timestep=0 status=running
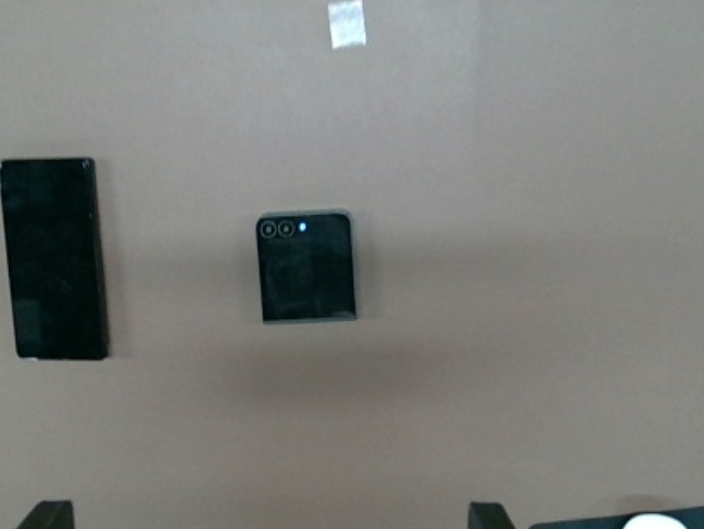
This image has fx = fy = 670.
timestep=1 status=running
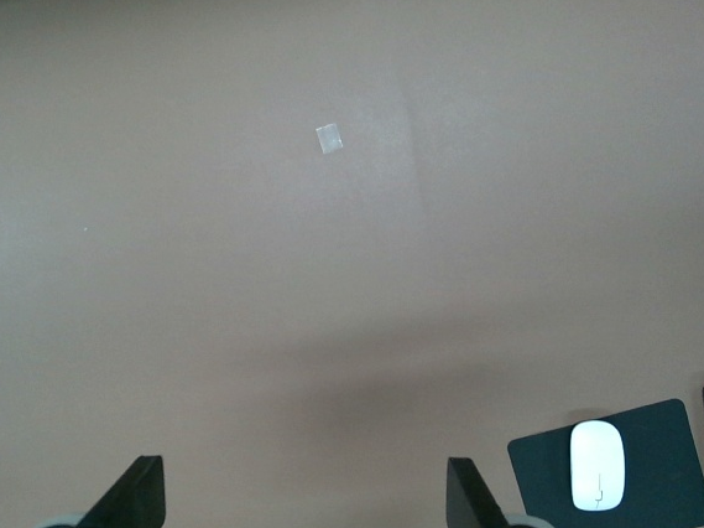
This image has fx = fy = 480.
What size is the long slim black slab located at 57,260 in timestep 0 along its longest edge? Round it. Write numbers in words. fifteen centimetres
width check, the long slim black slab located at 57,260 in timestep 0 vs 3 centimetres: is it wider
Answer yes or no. yes
